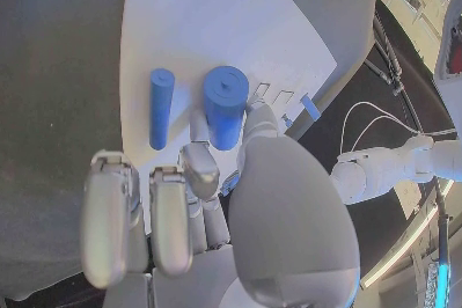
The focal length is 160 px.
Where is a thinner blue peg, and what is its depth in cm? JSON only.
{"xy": [161, 105], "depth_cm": 8.4}
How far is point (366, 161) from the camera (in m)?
0.321
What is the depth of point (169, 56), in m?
0.080
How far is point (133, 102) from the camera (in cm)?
8.5
